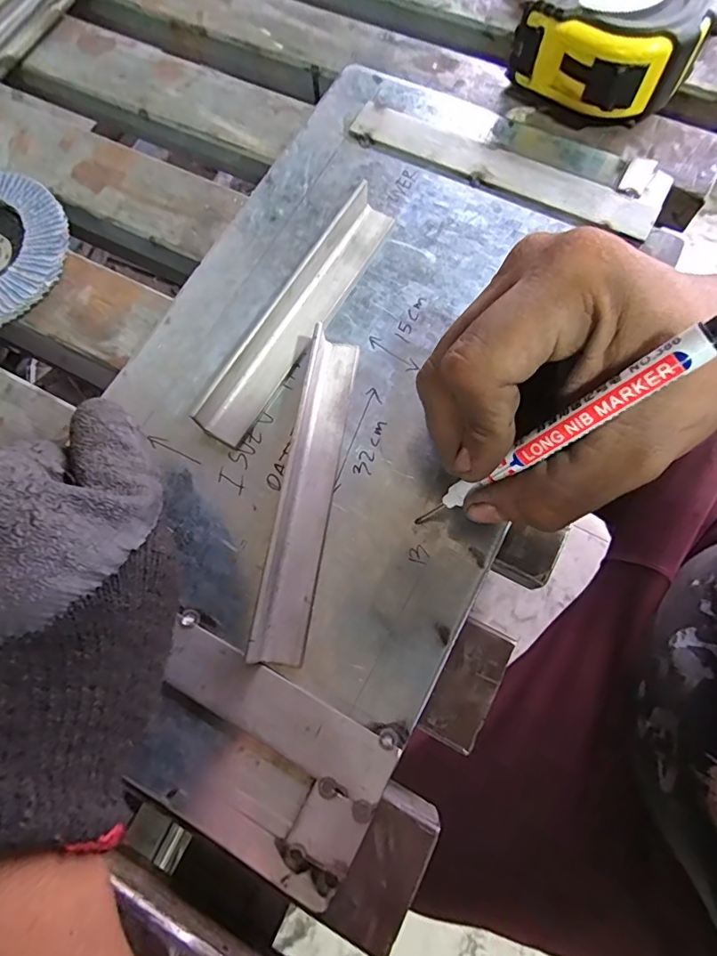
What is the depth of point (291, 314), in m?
0.236
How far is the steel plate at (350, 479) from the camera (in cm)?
24.1
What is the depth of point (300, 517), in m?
0.212
